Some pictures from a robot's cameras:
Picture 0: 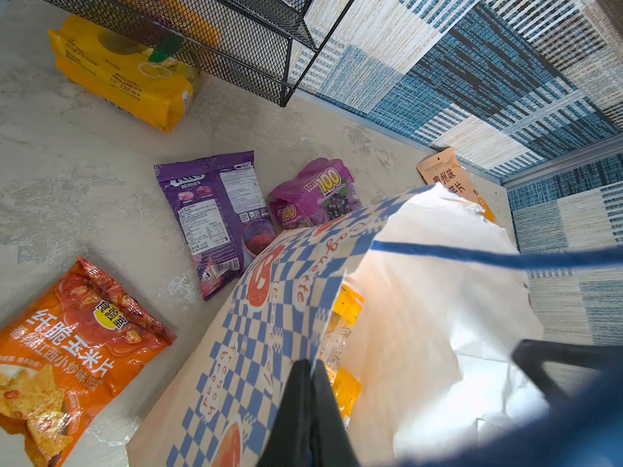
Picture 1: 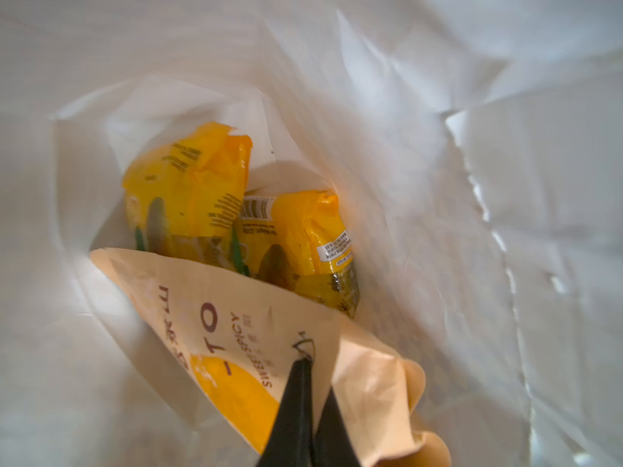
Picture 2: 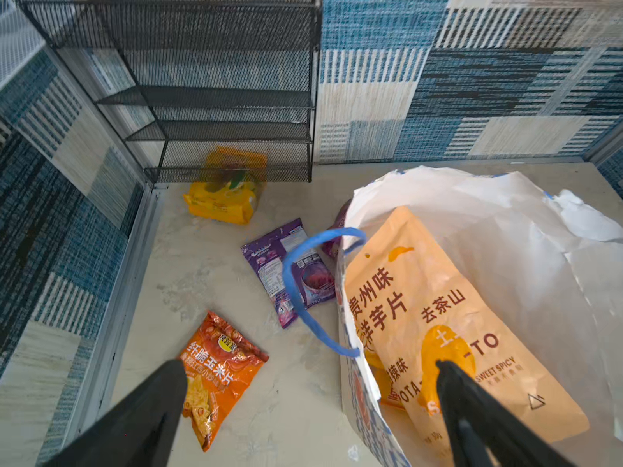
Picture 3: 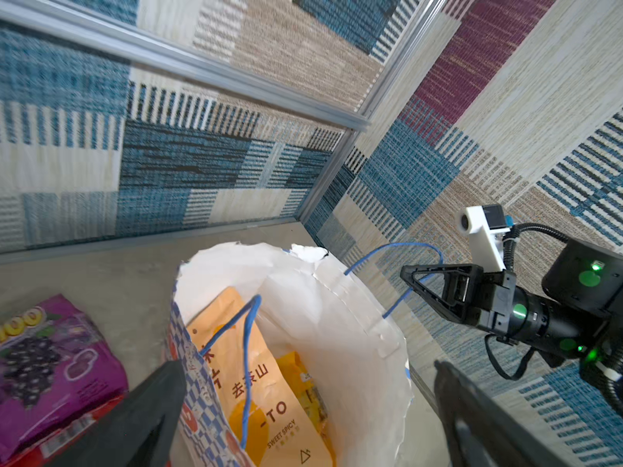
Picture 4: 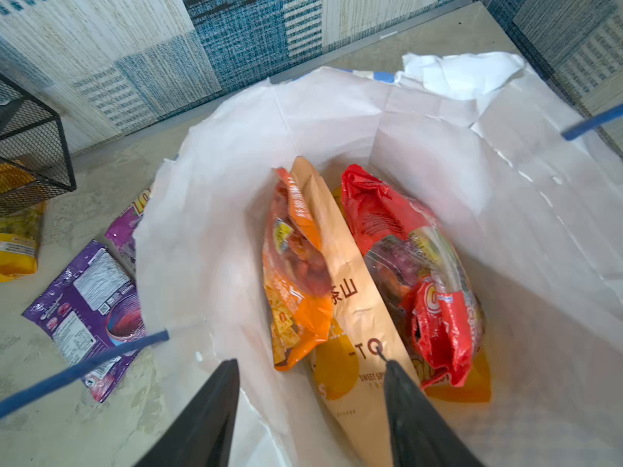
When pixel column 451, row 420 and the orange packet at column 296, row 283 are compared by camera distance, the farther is pixel column 451, row 420.
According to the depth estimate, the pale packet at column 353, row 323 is 227 millimeters from the camera.
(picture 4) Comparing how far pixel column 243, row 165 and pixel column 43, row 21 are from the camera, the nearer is pixel column 243, row 165.
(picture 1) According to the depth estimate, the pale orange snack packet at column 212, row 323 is 125 millimeters from the camera.
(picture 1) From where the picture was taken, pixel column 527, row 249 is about 75 millimeters away.
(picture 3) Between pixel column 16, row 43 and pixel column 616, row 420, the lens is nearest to pixel column 16, row 43.
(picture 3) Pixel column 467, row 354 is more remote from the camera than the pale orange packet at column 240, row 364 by 336 millimeters.
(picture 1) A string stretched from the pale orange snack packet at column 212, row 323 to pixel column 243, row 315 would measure 22 millimeters.
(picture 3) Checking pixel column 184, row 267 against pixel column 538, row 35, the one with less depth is pixel column 184, row 267.
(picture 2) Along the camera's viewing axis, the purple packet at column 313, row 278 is 493 millimeters out.
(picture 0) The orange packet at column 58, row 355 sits 246 millimeters from the camera.
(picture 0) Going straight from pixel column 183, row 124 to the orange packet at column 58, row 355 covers 297 millimeters.
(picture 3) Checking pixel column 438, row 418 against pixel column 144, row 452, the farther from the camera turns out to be pixel column 438, row 418.
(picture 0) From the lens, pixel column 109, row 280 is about 289 millimeters away.
